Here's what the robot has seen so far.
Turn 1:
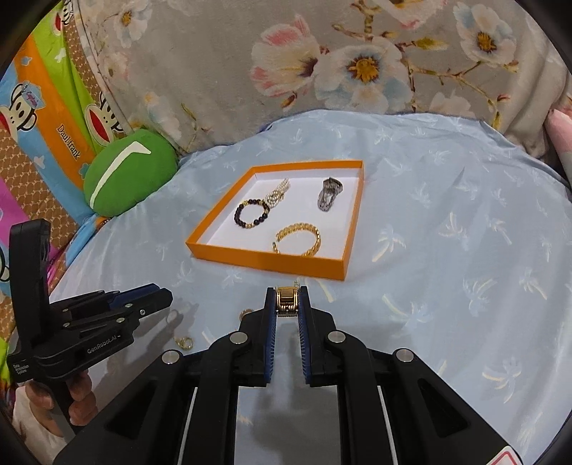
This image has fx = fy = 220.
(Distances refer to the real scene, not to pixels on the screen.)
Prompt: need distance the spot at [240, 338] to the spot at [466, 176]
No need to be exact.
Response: It comes to 37 centimeters.

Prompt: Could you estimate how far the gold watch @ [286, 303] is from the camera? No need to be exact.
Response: It's 12 centimeters away.

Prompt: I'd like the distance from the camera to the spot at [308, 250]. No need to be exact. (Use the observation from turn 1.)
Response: 25 centimeters, roughly.

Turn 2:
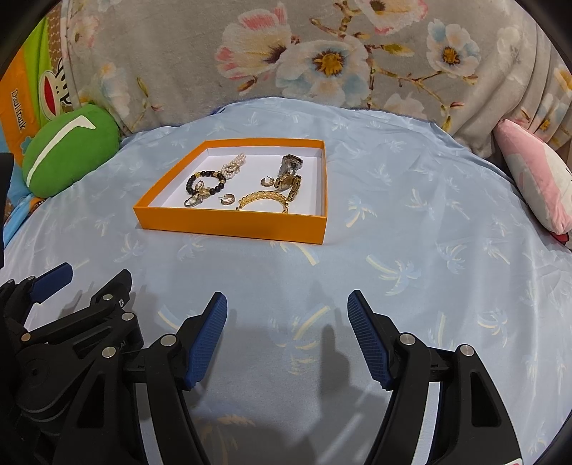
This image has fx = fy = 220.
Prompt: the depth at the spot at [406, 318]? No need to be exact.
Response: Approximately 14 centimeters.

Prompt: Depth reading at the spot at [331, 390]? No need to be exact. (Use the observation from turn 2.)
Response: Depth: 11 centimeters.

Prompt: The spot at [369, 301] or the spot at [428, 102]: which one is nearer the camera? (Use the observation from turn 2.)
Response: It looks like the spot at [369, 301] is nearer.

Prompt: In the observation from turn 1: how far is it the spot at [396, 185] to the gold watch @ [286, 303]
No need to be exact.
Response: It comes to 27 centimeters.

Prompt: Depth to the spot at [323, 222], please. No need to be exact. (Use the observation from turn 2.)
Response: 18 centimeters.

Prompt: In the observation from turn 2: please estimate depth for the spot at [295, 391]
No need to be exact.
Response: About 11 centimeters.

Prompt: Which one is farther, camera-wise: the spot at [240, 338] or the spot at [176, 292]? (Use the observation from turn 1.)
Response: The spot at [176, 292], by depth.

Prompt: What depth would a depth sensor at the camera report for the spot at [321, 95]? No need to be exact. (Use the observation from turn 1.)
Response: That's 43 centimeters.

